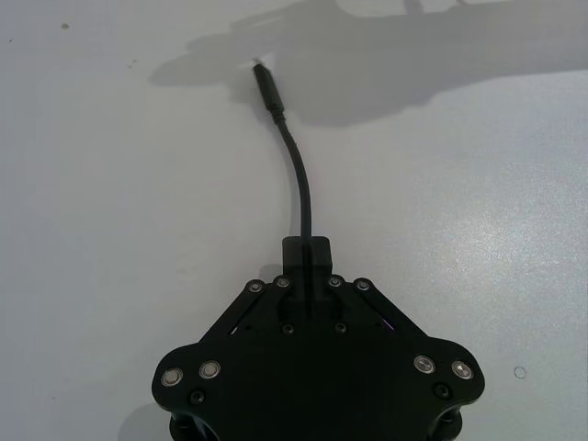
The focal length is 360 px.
Tell me how far into the scene the surface at (15, 242) sits, measured from the camera. Report lengths in centimeters.
21.0 centimetres
Pick the farther one: the surface at (151, 159) or the surface at (108, 326).
The surface at (151, 159)
Range to the surface at (55, 212), in centimeters?
21.3 centimetres
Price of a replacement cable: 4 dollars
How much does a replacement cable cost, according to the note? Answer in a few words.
4 dollars
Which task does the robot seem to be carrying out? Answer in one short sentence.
The gripper seems to be holding or handling a short black cable.
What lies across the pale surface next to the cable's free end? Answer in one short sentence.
A grey shadow lies on the pale surface next to the cable's free end.
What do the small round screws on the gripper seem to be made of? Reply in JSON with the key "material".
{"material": "metal"}
